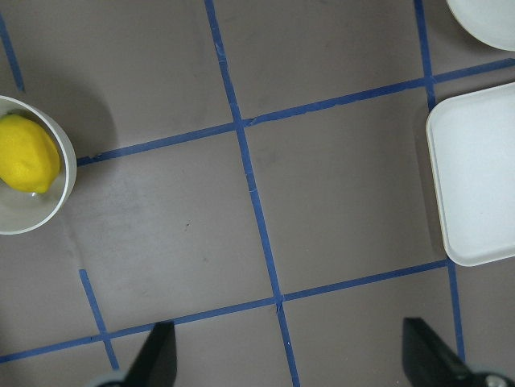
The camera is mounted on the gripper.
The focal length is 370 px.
* **the bowl @ x=26, y=211 camera depth (millimetres):** 449
* **the bowl @ x=26, y=211 horizontal offset from tool tip (millimetres):** left: 296
